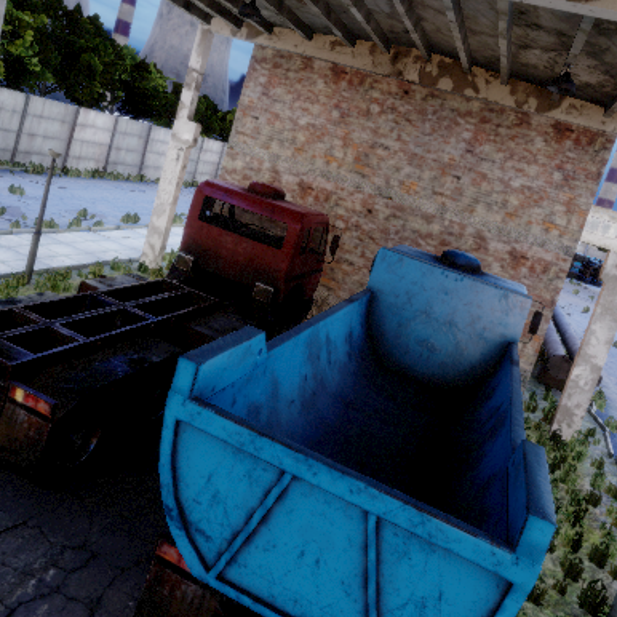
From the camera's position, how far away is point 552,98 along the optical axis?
11.2 meters

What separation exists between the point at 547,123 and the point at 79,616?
43.2 ft

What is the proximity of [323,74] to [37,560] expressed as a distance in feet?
42.0

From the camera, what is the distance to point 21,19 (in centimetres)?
2575

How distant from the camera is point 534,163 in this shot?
41.2ft

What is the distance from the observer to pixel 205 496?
428 centimetres

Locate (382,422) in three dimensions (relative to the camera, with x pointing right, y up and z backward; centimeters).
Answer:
(107, -152, -730)

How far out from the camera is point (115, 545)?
265 inches

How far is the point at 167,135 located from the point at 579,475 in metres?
32.6

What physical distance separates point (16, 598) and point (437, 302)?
6.68 metres

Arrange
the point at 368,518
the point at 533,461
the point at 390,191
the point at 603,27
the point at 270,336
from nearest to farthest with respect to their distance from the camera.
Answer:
the point at 368,518 → the point at 533,461 → the point at 603,27 → the point at 270,336 → the point at 390,191

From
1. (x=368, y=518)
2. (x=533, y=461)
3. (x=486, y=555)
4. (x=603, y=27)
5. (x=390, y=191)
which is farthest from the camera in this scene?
(x=390, y=191)

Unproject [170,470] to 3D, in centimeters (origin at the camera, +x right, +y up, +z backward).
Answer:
(-104, -121, -431)

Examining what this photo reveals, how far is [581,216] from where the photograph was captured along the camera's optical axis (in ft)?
40.7

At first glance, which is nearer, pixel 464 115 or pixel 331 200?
pixel 464 115

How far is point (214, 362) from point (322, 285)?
11261mm

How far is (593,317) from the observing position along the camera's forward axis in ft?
39.7

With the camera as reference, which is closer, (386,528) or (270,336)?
(386,528)

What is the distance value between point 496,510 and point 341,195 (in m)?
11.4

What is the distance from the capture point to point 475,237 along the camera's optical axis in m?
13.5

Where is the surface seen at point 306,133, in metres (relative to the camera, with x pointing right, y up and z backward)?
(-0.04, 5.27, -14.72)

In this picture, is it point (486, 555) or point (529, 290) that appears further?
point (529, 290)

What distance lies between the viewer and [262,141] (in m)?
15.3
